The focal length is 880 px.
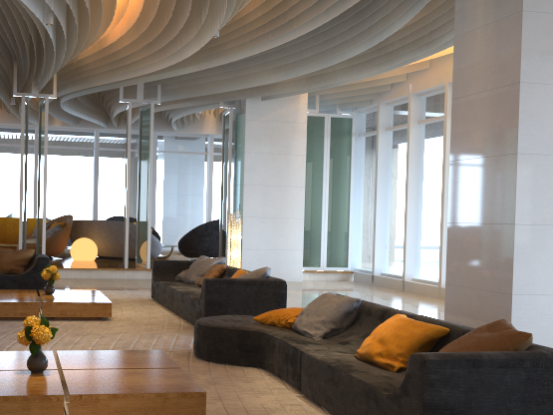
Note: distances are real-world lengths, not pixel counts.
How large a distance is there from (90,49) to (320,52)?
4.16 metres

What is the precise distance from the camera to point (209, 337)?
7.39 m

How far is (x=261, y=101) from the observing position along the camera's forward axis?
17.3 meters

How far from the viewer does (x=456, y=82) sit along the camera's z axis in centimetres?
907

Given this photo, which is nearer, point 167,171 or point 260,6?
point 260,6

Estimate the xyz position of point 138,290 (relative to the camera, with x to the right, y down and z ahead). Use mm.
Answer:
(-2240, 1344, 14136)

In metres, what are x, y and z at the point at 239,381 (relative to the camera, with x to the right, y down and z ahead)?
(-0.28, 1.31, 6.59)

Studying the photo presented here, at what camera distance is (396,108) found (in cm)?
1695

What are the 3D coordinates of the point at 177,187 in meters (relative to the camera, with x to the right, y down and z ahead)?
(-2.75, -0.57, 24.53)

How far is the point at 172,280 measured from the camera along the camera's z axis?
12.5 metres

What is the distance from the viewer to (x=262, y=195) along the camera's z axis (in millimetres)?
17246

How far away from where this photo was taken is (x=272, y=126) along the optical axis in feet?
56.8

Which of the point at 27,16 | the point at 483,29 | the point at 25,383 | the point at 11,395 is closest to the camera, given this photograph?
the point at 11,395

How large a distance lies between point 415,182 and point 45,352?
1053 cm

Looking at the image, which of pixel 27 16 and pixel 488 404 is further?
pixel 27 16

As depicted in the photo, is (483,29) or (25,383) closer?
(25,383)

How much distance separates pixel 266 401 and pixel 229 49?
7861 millimetres

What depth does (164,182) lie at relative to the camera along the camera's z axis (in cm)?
2443

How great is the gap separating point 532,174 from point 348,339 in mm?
2482

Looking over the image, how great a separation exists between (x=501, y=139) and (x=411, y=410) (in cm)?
432

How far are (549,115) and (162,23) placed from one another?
5.80 m

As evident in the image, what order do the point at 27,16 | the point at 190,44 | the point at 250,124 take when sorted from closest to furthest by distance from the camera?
the point at 27,16 < the point at 190,44 < the point at 250,124

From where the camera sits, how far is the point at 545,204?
317 inches
